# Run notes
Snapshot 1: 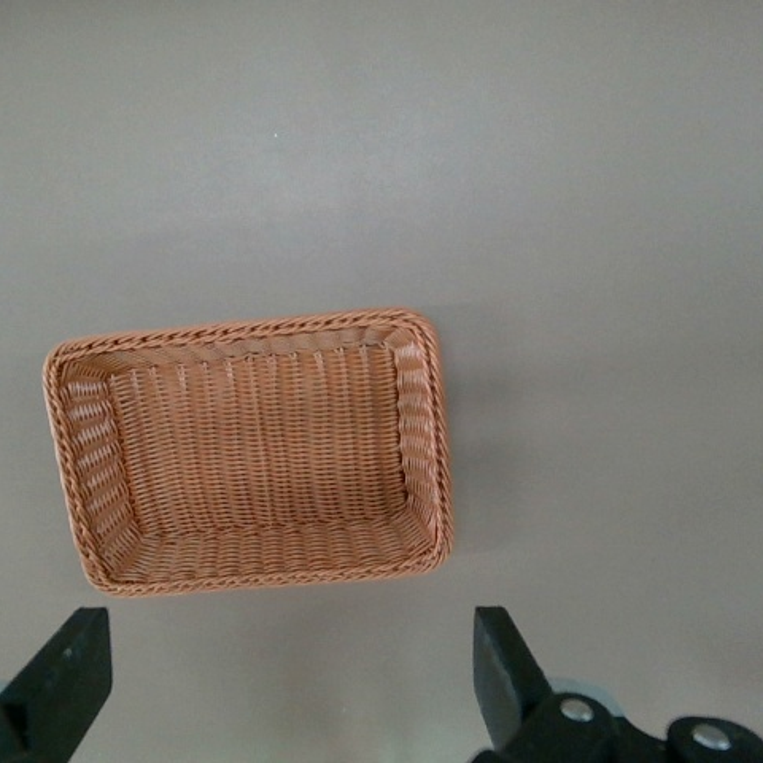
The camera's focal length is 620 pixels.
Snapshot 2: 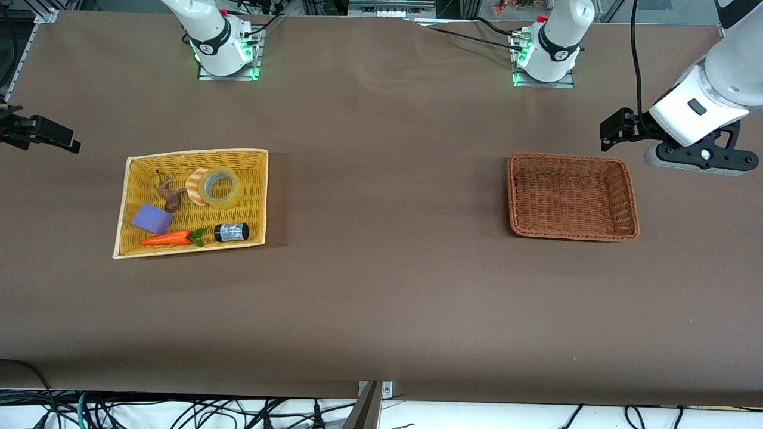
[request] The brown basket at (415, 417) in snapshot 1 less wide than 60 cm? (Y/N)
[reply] Y
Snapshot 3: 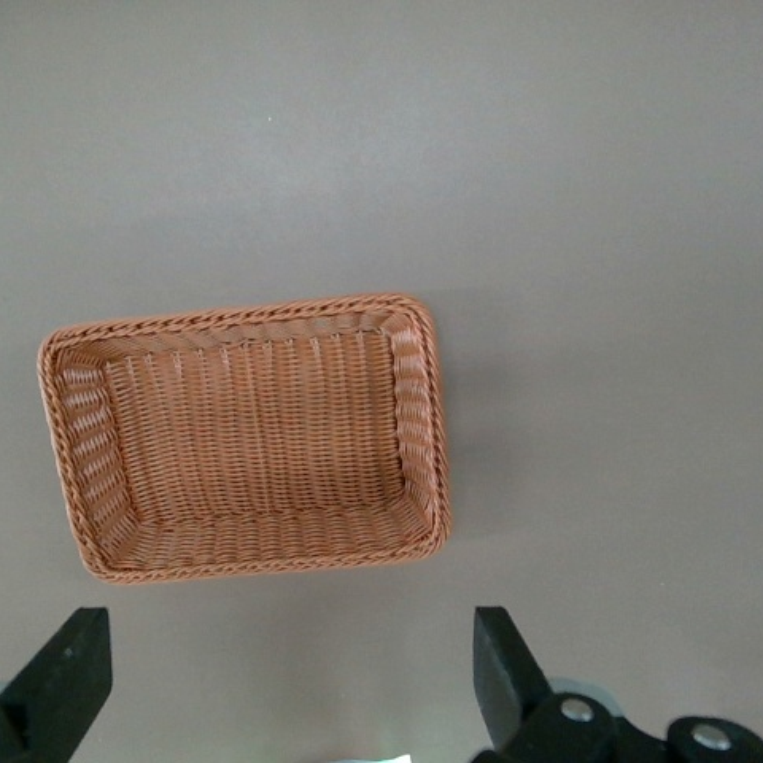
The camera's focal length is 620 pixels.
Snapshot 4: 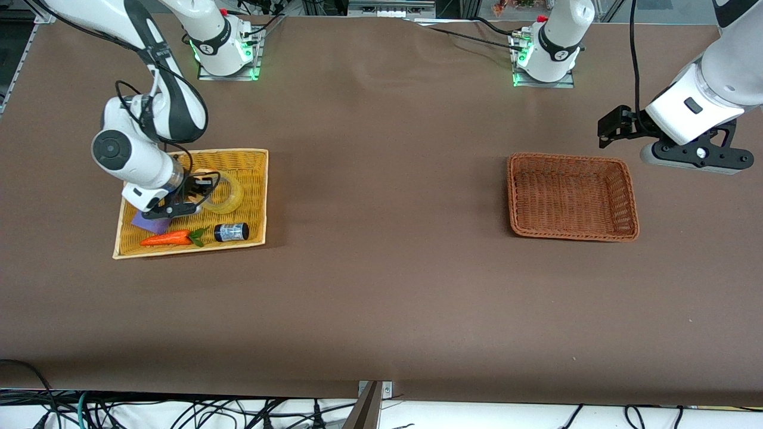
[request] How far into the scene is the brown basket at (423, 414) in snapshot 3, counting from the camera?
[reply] 54.3 cm, roughly.
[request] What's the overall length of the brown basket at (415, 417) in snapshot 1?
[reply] Roughly 34.2 cm.
